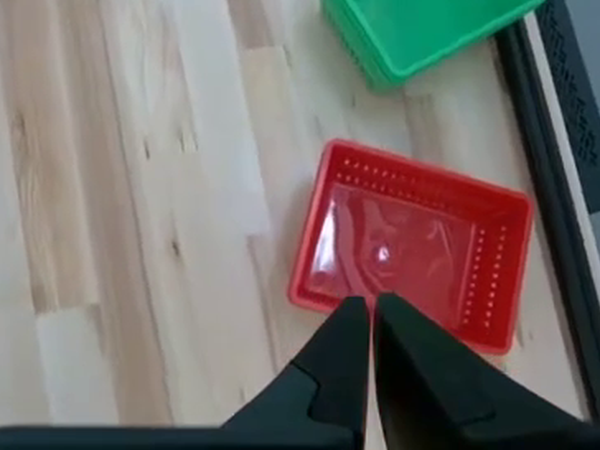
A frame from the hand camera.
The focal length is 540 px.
Operator: how about the point at 91,167, is it farther than 18 centimeters from the camera
Robot: yes
Operator: How far away from the viewer does the point at 183,368 sit? [cm]
Robot: 39.3
Operator: Give an estimate of the distance between the point at 91,167 and the point at 183,368. [cm]
Robot: 16.7
Operator: Estimate the distance from the camera to the point at 472,257. [cm]
Robot: 42.0
Operator: How far away from the viewer does the point at 318,401 sit? [cm]
Robot: 6.4
Operator: the depth at the point at 196,28? [cm]
Robot: 44.5
